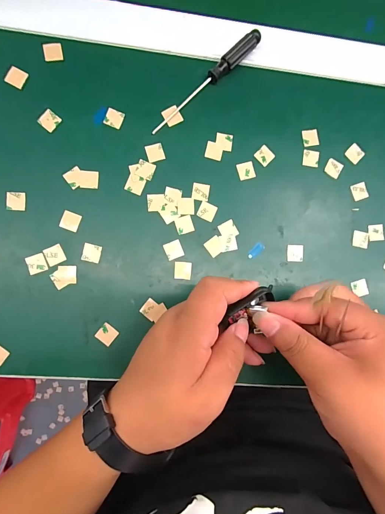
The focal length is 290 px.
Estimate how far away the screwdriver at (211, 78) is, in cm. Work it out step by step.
Opposite edges: (258, 30), (154, 134)
Actual span across the line of sight ≈ 13.3 cm
Span in pixels = √((258 - 154)² + (134 - 30)²) = 147 px
Depth = focal length × actual span / span in pixels = 290 × 13.3 / 147 = 26.2 cm
